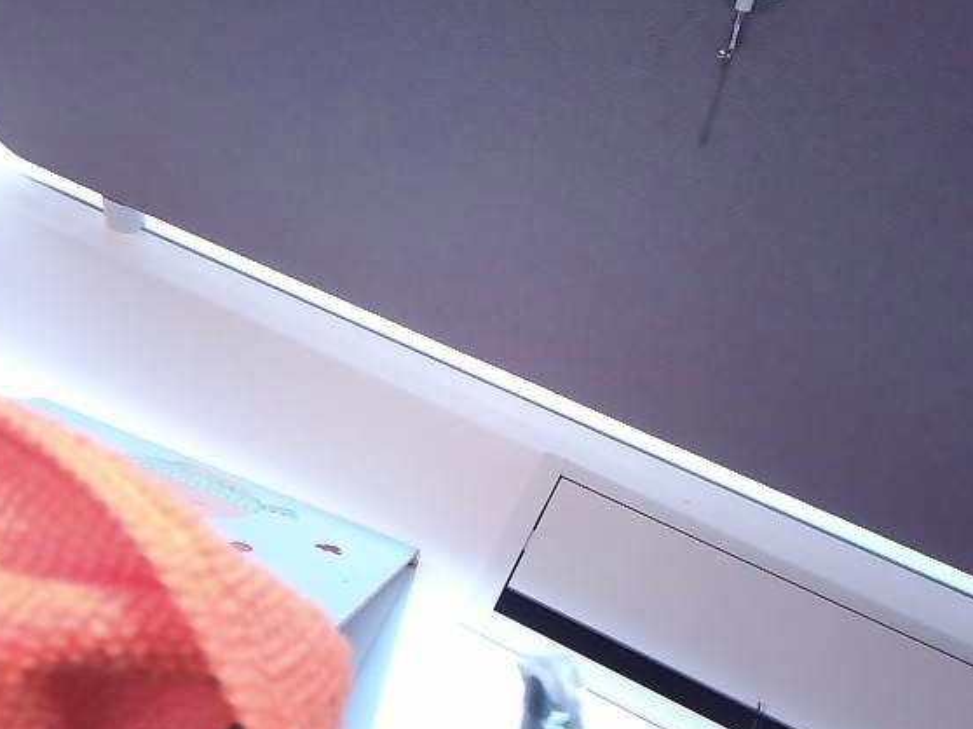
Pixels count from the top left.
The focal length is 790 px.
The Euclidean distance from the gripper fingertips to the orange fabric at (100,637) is 36 mm.
